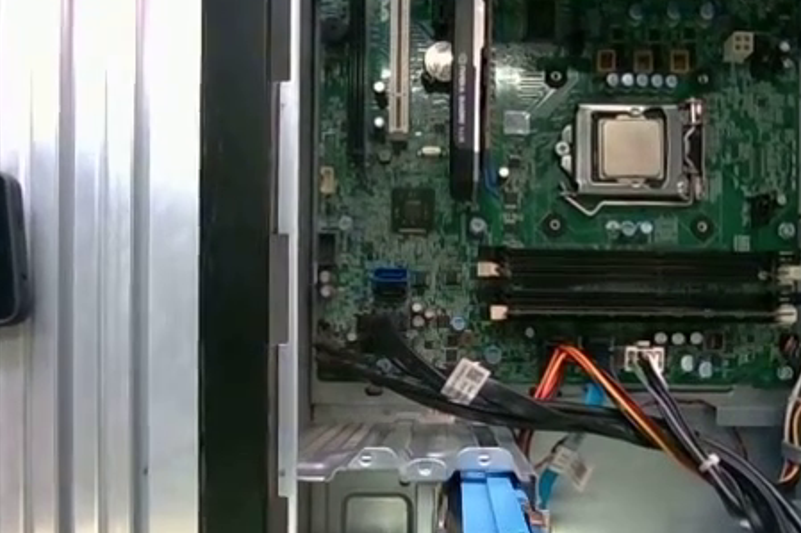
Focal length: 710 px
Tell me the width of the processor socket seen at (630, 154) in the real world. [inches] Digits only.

2.0

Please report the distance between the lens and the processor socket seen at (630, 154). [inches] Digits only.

13.8

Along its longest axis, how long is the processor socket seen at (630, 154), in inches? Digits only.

2.9

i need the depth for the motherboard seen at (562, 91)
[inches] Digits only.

14.0

